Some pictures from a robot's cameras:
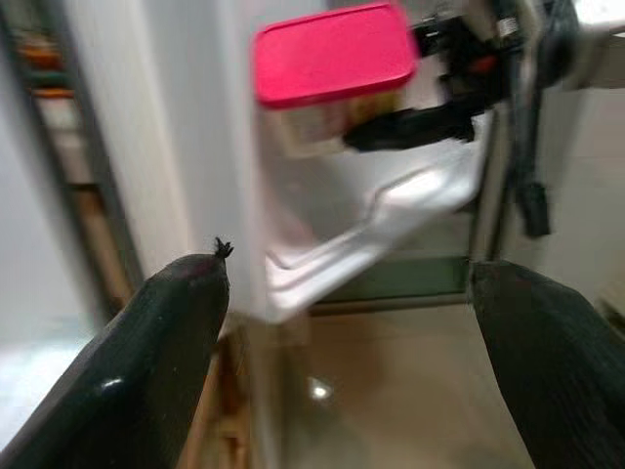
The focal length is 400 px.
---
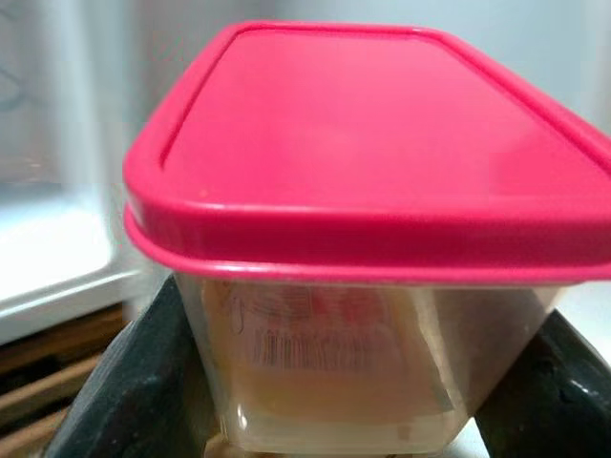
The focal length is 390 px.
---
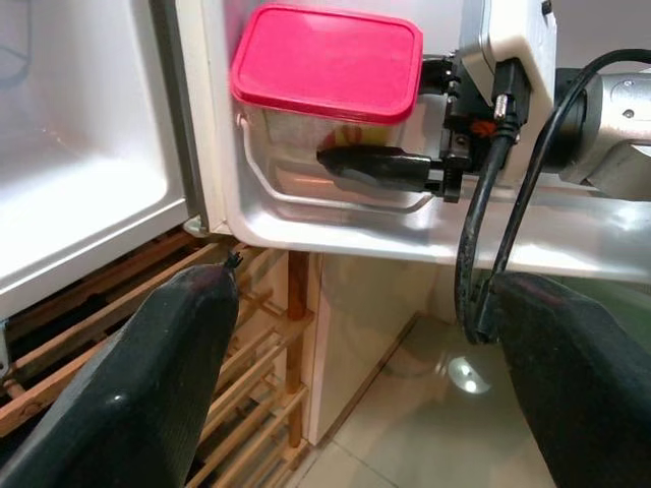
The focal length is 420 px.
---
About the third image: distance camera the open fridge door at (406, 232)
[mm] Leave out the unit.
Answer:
284
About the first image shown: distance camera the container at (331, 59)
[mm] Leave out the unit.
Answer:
232
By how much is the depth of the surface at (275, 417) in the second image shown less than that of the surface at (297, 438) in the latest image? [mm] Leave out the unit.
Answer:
752
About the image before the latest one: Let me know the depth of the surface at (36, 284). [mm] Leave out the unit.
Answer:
248
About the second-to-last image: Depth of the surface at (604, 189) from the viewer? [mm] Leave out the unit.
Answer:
53
